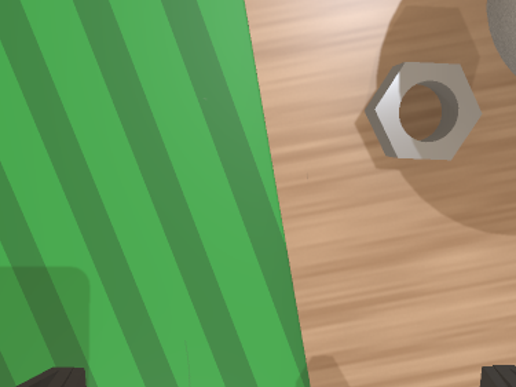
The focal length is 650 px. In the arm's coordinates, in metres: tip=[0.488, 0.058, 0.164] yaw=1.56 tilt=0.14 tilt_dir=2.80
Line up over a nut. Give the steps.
Nut: at (449, 97)
Where the gripper would land: (257, 280)
Error right in the picture ≈ 0.053 m
Error up in the picture ≈ 0.054 m
Picture right, in the arm's axes = (cos(yaw), sin(yaw)) = (cos(1.56), sin(1.56)) = (0.011, 1.000)
Picture up, in the arm's axes = (-sin(yaw), cos(yaw)) = (-1.000, 0.011)
Move = error right × picture right + error up × picture up = 0.053 × (0.011, 1.000) + 0.054 × (-1.000, 0.011) = (-0.053, 0.054) m
Goal = tip + move = (0.488, 0.058) + (-0.053, 0.054) = (0.435, 0.112) m
Distance to move = √((-0.053)² + 0.054²) = 0.076 m
Lined up before moving (within 0.02 m)? 0.076 ≥ 0.02, so no
